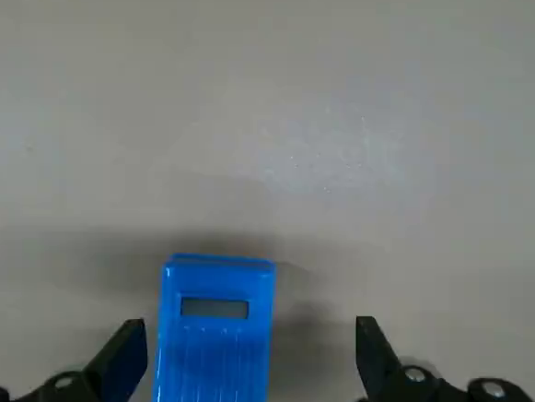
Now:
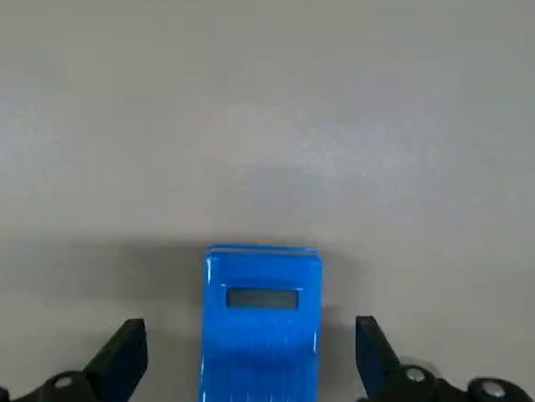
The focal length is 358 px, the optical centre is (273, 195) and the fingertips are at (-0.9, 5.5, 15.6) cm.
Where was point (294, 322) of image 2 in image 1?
[244, 330]
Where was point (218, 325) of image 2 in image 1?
[173, 331]
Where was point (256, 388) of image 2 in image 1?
[207, 389]
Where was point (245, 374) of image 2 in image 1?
[197, 377]
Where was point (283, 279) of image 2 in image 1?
[234, 290]
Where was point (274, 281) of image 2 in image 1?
[226, 292]
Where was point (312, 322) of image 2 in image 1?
[263, 330]
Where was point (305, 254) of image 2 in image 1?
[257, 267]
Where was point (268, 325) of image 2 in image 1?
[219, 332]
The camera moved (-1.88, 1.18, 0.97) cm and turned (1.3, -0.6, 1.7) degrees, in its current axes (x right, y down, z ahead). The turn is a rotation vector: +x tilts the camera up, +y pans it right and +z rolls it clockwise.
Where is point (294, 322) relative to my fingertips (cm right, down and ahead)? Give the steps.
Same point in image 1: (244, 330)
Lens distortion: small
Corrected for the turn = (244, 330) rotated by (-1.3, 0.6, -1.7) degrees = (252, 340)
Shift in x = 252 − 294 = -42 px
Pixels from centre = 252 − 273 = -21 px
Depth = (focal length × move right − pixels from centre × move ahead) / shift = (358 × (-1.88) − (-21) × 0.97) / (-42) = (-673.04 − (-20.37)) / (-42) = -652.67 / (-42) = 15.5 cm
Right of the camera = (x − centre x) × depth / focal length = (294 − 273) × 15.5 / 358 = 0.9 cm
Down from the camera = (y − centre y) × depth / focal length = (322 − 195) × 15.5 / 358 = 5.5 cm
Offset = (right, down, depth) − fingertips = (0.9, 5.5, 15.5) − (-0.9, 5.5, 15.6) = (1.8, 0.0, -0.1) cm
Would the fingertips close on that exact spot? yes
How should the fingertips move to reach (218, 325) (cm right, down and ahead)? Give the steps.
Same point in image 1: (173, 331)
Lens distortion: small
Corrected for the turn = (173, 331) rotated by (-1.3, 0.6, -1.7) degrees = (180, 343)
Shift in x = 180 − 218 = -38 px
Pixels from centre = 180 − 273 = -93 px
Depth = (focal length × move right − pixels from centre × move ahead) / shift = (358 × (-1.88) − (-93) × 0.97) / (-38) = (-673.04 − (-90.21)) / (-38) = -582.83 / (-38) = 15.3 cm
Right of the camera = (x − centre x) × depth / focal length = (218 − 273) × 15.3 / 358 = -2.4 cm
Down from the camera = (y − centre y) × depth / focal length = (325 − 195) × 15.3 / 358 = 5.6 cm
Offset = (right, down, depth) − fingertips = (-2.4, 5.6, 15.3) − (-0.9, 5.5, 15.6) = (-1.5, 0.1, -0.3) cm
Would the fingertips close on that exact spot? yes
